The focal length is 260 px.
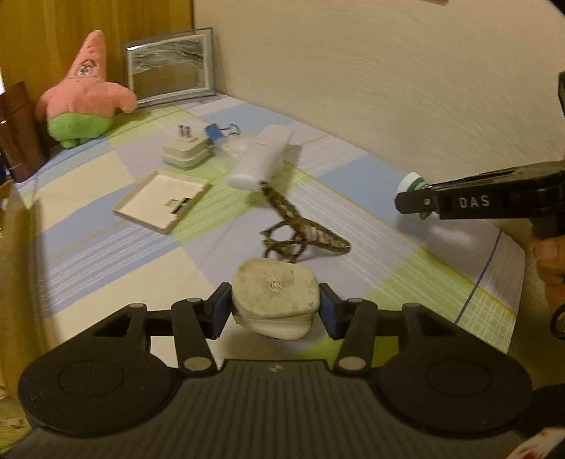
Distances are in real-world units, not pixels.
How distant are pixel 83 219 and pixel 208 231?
170mm

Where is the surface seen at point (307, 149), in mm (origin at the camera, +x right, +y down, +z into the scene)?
(46, -105, 362)

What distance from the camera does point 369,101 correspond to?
12.78 inches

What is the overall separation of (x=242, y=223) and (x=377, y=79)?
0.26 metres

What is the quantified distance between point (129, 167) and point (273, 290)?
316 mm

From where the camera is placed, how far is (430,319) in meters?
0.08

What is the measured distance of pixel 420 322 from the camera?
81 mm

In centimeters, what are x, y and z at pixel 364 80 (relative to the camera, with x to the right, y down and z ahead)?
(12.3, -19.9, 31.2)

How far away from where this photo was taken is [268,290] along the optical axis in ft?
0.43

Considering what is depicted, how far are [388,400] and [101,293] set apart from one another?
0.23 metres

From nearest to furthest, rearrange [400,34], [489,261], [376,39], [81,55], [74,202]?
[489,261] → [400,34] → [376,39] → [74,202] → [81,55]

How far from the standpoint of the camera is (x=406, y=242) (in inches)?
9.25

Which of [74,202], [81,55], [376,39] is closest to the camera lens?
[376,39]

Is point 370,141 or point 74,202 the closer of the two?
point 74,202

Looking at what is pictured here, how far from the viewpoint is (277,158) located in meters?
0.27

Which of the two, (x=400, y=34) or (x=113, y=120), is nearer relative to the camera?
(x=400, y=34)

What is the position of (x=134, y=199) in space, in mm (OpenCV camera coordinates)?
(-167, -30, 282)

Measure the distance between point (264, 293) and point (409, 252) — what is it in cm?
16.3

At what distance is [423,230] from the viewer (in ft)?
0.81

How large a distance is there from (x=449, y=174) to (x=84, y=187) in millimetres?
503

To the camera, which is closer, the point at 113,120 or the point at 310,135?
the point at 310,135

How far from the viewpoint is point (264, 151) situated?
10.45 inches

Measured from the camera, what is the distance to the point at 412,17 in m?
0.21
